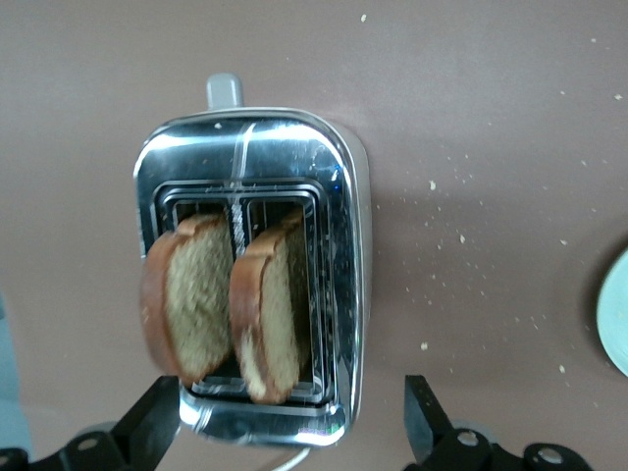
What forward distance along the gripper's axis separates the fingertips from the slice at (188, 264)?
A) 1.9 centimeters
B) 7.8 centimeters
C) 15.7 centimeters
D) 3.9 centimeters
B
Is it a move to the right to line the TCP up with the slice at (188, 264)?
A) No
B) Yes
A
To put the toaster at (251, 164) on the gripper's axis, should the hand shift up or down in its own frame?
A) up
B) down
A
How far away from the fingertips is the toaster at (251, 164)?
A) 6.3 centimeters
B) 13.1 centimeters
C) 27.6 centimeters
B
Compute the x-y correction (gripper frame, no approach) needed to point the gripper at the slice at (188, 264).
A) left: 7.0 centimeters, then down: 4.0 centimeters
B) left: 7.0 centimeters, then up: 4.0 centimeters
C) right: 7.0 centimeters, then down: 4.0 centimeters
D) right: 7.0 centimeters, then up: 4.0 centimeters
B
